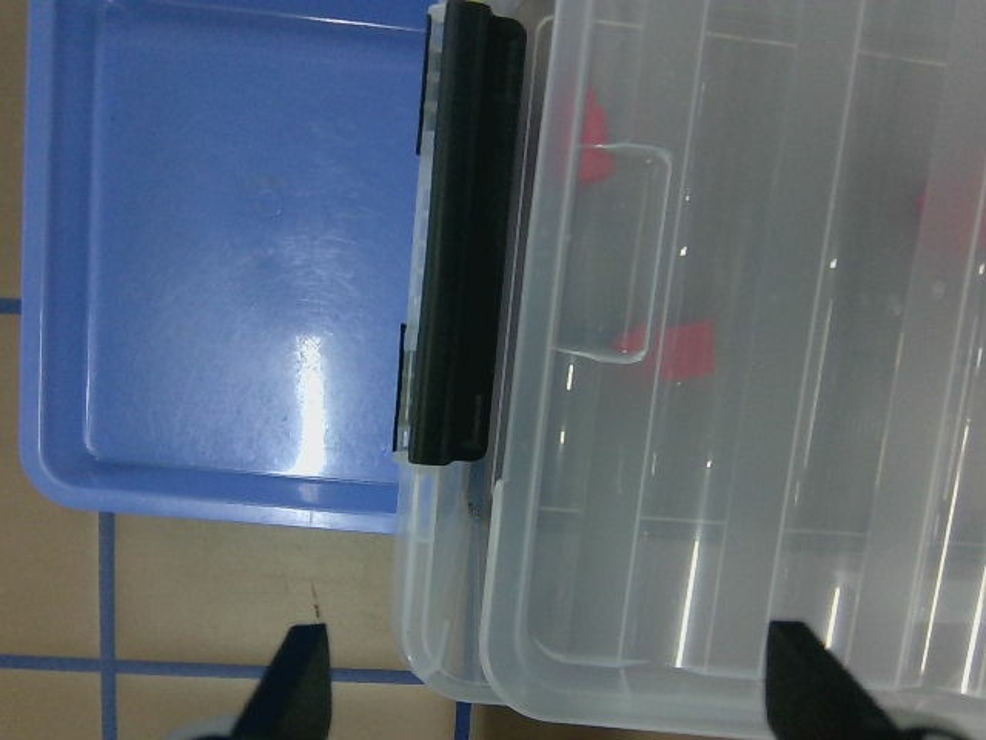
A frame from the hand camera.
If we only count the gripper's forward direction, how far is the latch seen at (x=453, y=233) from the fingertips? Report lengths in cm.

12.5 centimeters forward.

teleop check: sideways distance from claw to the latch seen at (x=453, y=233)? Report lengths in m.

Roughly 0.029 meters to the left for the latch seen at (x=453, y=233).

